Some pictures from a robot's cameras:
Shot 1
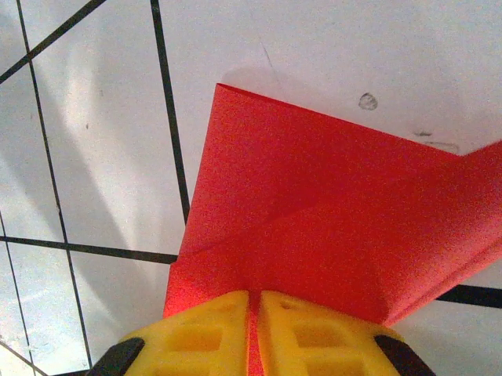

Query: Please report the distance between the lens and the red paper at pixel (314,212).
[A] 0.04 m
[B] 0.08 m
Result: B
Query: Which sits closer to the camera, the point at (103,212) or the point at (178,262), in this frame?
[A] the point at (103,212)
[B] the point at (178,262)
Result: B
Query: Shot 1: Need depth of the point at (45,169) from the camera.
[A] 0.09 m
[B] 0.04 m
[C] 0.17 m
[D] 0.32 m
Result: C
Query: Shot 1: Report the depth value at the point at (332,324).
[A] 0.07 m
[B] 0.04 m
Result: A
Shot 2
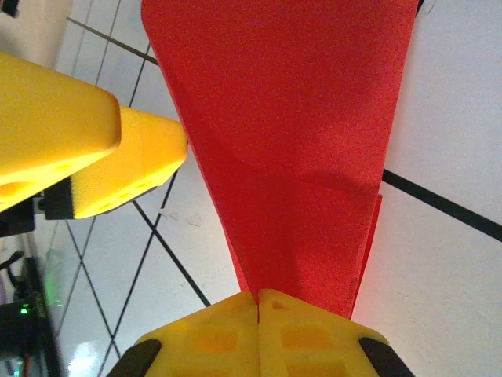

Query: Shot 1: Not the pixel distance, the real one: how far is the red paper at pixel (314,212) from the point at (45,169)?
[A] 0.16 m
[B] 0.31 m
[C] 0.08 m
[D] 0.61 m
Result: A
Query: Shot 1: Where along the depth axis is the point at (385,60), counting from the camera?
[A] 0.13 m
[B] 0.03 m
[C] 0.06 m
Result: C
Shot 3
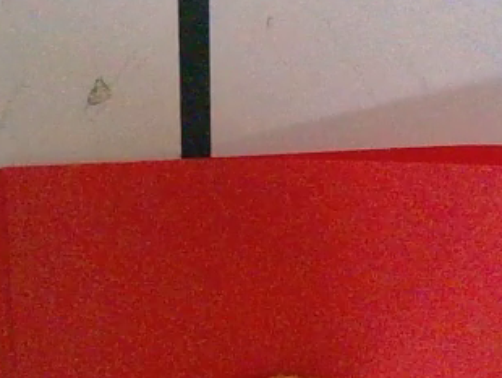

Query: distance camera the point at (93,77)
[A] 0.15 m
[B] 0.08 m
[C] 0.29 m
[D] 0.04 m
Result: B
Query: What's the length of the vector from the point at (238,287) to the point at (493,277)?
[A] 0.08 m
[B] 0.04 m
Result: B
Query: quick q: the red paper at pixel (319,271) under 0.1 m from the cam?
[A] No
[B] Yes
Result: B
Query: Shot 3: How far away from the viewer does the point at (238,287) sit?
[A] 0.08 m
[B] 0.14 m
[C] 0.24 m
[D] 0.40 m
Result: A
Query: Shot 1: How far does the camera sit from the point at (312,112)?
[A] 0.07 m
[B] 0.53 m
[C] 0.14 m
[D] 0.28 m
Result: A
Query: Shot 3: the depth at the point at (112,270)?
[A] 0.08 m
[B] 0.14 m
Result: A
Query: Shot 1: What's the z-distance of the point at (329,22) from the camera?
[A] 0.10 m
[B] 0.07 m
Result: B
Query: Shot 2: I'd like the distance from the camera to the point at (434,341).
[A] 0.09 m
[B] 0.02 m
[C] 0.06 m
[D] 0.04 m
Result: A
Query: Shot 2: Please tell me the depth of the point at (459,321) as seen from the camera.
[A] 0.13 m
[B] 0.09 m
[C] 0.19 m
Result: B
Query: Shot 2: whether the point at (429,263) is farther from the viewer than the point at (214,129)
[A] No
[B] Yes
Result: A
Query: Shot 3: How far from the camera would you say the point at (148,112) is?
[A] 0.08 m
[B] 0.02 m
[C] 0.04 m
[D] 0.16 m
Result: A
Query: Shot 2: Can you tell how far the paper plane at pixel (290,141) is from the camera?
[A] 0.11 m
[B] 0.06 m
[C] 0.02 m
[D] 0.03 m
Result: A
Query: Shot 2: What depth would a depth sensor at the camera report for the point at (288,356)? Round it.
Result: 0.06 m.
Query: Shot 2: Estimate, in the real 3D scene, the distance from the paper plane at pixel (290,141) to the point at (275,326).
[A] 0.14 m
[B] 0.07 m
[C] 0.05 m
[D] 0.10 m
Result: B
